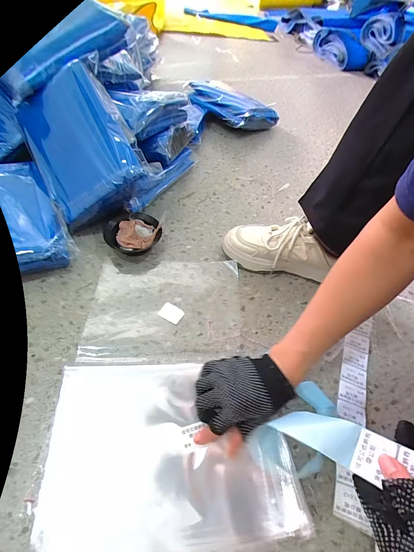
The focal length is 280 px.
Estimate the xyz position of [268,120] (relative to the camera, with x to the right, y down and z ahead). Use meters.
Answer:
(0.202, -0.513, 0.924)

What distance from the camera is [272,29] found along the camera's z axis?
1.815 meters

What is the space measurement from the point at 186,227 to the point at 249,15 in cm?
205.6

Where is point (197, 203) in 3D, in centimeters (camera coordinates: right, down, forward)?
(-2.3, -17.7, 68.2)

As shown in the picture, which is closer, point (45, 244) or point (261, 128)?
point (45, 244)

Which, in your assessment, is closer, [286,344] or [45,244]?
[286,344]

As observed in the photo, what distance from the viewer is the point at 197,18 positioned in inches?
70.77

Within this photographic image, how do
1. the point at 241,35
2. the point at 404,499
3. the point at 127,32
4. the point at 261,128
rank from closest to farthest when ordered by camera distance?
the point at 404,499, the point at 127,32, the point at 261,128, the point at 241,35

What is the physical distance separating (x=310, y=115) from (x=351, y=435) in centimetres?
116.7

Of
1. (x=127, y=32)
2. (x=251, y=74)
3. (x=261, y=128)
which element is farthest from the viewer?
(x=251, y=74)

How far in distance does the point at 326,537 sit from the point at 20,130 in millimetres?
837

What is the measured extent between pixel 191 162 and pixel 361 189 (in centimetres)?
49.9

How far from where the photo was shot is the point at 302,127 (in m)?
1.010

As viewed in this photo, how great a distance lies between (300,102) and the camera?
1.188m

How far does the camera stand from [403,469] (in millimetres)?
235

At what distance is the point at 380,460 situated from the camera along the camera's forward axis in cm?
24.5

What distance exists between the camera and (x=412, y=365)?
1.545 ft

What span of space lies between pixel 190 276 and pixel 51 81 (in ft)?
1.508

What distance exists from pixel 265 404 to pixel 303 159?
77.1 cm

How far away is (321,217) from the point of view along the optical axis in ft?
1.445

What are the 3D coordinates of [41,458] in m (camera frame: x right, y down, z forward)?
(-0.204, 0.224, 0.344)

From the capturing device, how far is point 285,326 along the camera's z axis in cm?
48.8
